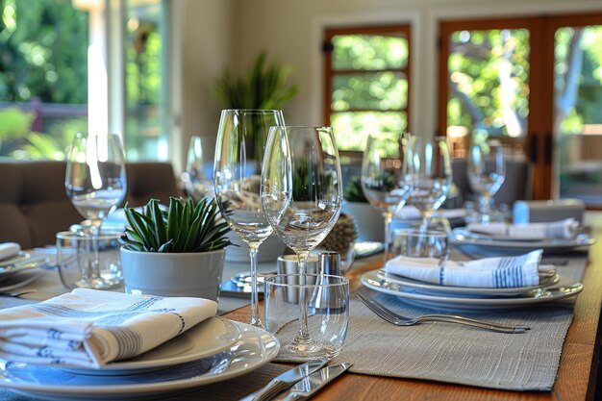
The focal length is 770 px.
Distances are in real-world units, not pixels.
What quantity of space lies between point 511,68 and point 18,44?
373 centimetres

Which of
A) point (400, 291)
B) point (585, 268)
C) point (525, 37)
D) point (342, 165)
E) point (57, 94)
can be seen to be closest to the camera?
point (400, 291)

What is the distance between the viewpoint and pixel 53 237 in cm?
204

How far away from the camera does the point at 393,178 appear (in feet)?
4.52

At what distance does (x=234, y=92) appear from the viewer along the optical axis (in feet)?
21.7

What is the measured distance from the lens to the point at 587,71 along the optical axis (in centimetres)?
609

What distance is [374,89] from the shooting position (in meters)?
6.57

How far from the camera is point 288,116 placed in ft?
22.6

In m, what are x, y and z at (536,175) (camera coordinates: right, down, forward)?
(1.90, -0.20, 6.24)

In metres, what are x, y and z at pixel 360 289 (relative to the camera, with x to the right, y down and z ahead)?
(0.09, 0.13, 1.13)

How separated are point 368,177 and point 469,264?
31 centimetres

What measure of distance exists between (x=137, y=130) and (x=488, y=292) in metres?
5.09

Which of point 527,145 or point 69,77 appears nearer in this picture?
point 69,77

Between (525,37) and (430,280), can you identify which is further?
(525,37)

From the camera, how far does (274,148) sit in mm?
800

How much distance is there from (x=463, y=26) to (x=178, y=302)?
233 inches

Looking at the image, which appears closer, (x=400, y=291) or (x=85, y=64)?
(x=400, y=291)

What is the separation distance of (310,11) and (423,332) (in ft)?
20.2

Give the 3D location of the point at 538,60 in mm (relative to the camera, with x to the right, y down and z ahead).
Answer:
(1877, -1112, 6102)

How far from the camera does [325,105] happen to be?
267 inches

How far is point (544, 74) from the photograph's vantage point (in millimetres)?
6098

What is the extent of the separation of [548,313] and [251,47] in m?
6.25

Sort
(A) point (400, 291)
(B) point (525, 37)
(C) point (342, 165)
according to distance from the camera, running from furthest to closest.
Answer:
(B) point (525, 37), (C) point (342, 165), (A) point (400, 291)
